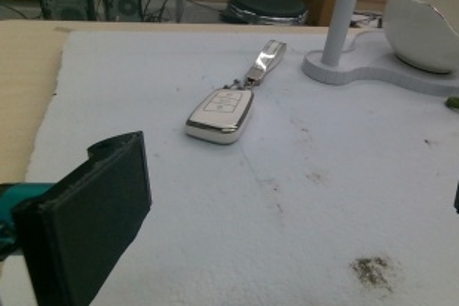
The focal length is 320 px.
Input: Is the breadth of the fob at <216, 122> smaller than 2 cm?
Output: no
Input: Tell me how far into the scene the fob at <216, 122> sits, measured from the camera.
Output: about 24.0 cm
